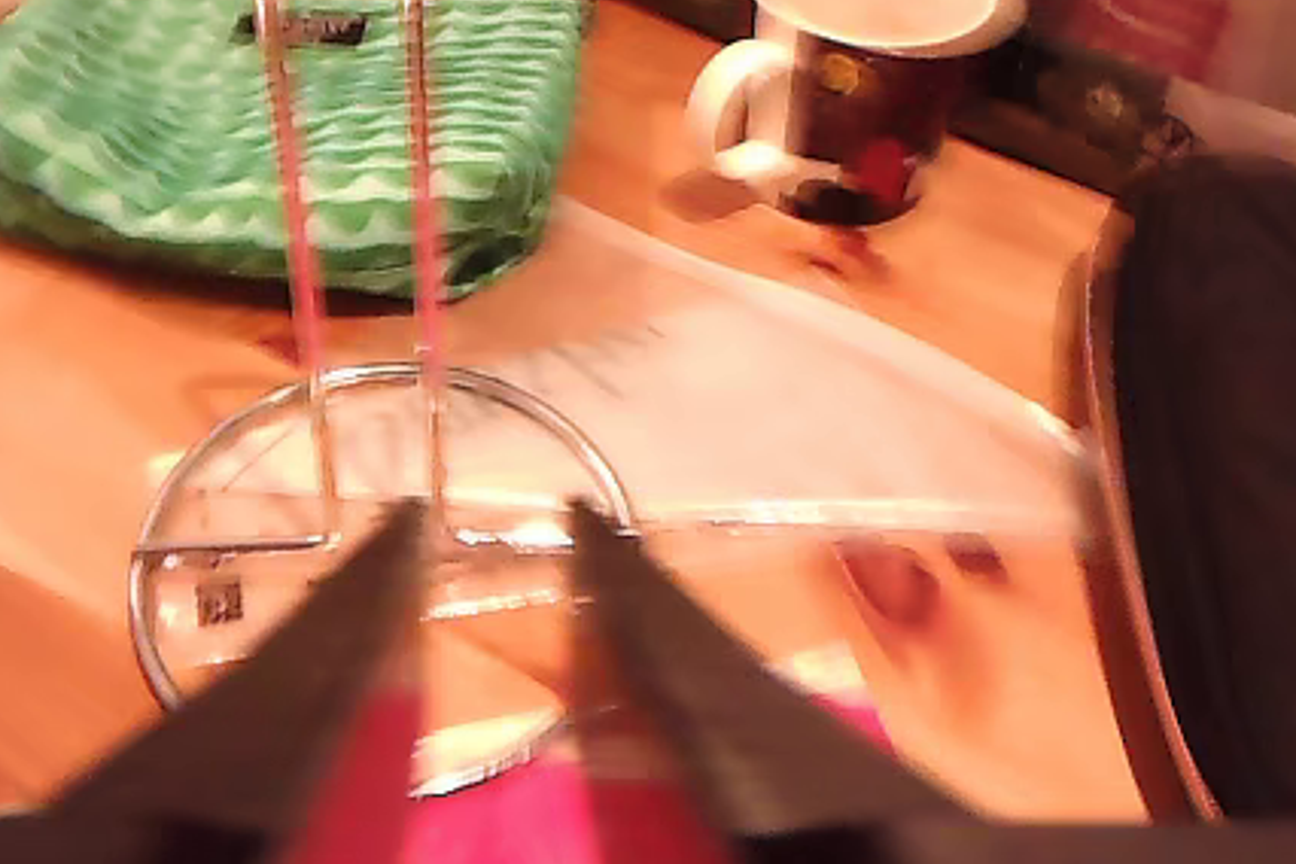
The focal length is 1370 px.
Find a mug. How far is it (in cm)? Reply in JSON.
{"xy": [822, 114], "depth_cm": 44.5}
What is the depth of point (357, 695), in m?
0.09
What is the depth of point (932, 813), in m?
0.08
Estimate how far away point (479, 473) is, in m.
0.39
